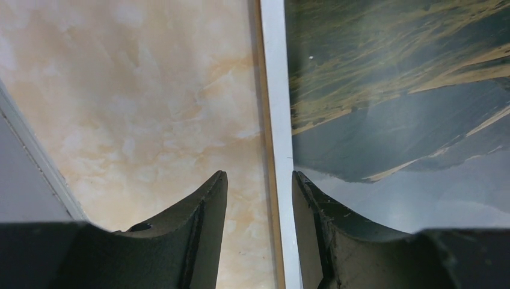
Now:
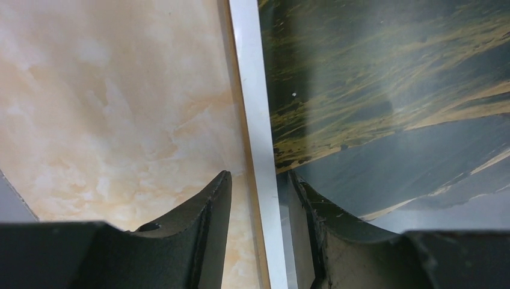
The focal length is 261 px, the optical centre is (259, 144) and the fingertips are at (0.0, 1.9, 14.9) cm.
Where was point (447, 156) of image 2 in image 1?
[446, 118]
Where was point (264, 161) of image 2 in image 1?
[282, 123]
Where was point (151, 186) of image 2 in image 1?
[174, 147]
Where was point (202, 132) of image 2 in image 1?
[225, 93]
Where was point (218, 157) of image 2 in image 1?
[238, 118]
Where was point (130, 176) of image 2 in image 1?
[154, 136]
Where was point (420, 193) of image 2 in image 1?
[421, 154]
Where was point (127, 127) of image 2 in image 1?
[156, 88]
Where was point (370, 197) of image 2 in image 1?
[376, 157]
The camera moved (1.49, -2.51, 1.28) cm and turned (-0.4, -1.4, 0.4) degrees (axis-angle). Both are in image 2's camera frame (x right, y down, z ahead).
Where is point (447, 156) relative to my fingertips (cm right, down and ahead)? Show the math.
In image 1: (446, 118)
Lens distortion: small
Without the rotation = (446, 118) rotated by (0.4, 1.4, -0.4) degrees = (456, 114)
Shift in y = 114 - 156 = -42 px
Pixels from centre = 114 - 144 = -30 px
Depth = (focal length * move down - pixels from centre * move ahead) / shift = (261 * (-2.51) - (-30) * 1.28) / (-42) = (-655.11 - (-38.4)) / (-42) = -616.71 / (-42) = 14.7 cm
Right of the camera ≈ 10.8 cm
Down from the camera ≈ 0.7 cm
From the fingertips = (right, down, depth) - fingertips = (10.8, 0.7, 14.7) - (0.0, 1.9, 14.9) = (10.8, -1.2, -0.2) cm
Between the fingers? no
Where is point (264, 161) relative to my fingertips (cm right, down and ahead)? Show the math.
In image 1: (282, 123)
Lens distortion: small
Without the rotation = (282, 123) rotated by (0.4, 1.4, -0.4) degrees = (288, 121)
Shift in y = 121 - 161 = -40 px
Pixels from centre = 121 - 144 = -23 px
Depth = (focal length * move down - pixels from centre * move ahead) / shift = (261 * (-2.51) - (-23) * 1.28) / (-40) = (-655.11 - (-29.44)) / (-40) = -625.67 / (-40) = 15.6 cm
Right of the camera = (x - centre x) * depth / focal length = (264 - 259) * 15.6 / 261 = 0.3 cm
Down from the camera = (y - centre y) * depth / focal length = (161 - 144) * 15.6 / 261 = 1.0 cm
From the fingertips = (right, down, depth) - fingertips = (0.3, 1.0, 15.6) - (0.0, 1.9, 14.9) = (0.3, -0.9, 0.7) cm
Between the fingers? maybe
